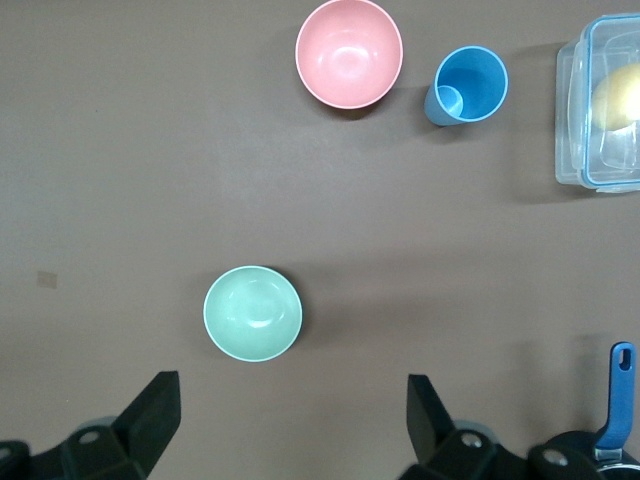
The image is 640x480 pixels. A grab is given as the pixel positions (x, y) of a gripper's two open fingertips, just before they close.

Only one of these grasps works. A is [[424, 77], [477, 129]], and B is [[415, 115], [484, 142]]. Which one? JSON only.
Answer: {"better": "A", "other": "slips"}

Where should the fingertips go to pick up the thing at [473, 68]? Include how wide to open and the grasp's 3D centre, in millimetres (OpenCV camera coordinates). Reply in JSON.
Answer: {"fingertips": [[423, 92], [493, 117]], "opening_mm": 90, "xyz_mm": [165, -166, 466]}

